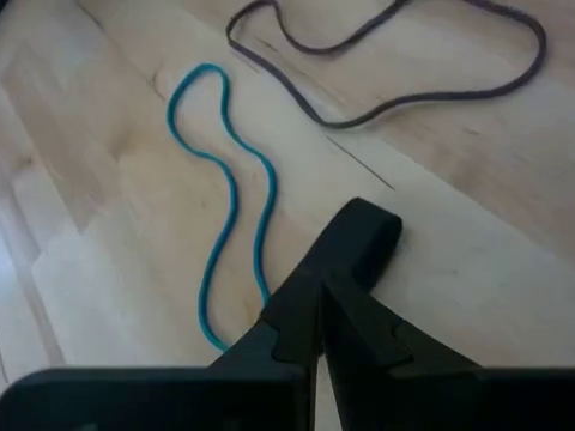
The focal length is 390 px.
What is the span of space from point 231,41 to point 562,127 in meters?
0.148

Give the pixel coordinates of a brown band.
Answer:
[400, 60]

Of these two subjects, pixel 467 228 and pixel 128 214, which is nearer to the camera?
pixel 467 228

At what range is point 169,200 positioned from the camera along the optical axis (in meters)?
0.187

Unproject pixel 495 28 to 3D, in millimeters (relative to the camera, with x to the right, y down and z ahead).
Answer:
(71, -64, 132)

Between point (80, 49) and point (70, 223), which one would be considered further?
point (80, 49)

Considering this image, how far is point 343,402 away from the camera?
82mm

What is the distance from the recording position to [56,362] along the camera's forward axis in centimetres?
19.6

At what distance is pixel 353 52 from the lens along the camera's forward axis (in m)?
0.158

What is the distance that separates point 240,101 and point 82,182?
0.373 feet

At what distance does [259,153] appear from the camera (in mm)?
166

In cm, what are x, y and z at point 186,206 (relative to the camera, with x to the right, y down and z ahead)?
(-4.7, -0.4, 18.0)

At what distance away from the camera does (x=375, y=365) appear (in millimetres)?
61

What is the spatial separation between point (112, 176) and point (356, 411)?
189 mm

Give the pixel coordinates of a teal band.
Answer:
[234,205]

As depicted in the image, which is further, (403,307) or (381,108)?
(381,108)

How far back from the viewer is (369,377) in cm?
6.4

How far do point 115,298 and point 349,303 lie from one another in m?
0.144

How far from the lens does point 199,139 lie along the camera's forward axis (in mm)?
188
